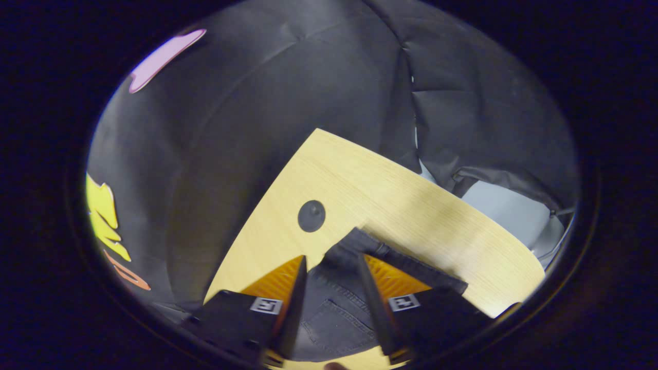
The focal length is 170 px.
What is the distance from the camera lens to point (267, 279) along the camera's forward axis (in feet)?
0.312

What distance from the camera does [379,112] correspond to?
38.5cm

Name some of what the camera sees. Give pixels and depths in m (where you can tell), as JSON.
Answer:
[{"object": "back pocket", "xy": [336, 318]}, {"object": "waistband", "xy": [406, 259], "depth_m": 0.151}]

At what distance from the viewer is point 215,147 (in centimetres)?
24.8

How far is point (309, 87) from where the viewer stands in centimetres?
28.6

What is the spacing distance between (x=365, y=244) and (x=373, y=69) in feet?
1.394

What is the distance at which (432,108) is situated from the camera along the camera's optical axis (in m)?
0.477

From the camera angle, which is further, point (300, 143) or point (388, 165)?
point (300, 143)

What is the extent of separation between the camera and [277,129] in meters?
0.317

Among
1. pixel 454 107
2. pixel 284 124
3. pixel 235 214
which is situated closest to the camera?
pixel 284 124

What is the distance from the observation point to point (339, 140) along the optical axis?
1.009ft

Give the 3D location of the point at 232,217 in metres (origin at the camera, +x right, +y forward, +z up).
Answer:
(-0.246, 0.362, -0.079)

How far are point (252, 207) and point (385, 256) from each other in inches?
13.61

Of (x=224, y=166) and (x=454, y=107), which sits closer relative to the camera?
(x=224, y=166)

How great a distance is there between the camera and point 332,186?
0.275 meters

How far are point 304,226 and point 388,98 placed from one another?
414 millimetres

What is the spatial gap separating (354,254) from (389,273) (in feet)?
0.300

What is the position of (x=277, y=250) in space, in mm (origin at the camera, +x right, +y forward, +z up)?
(-103, 292, -135)
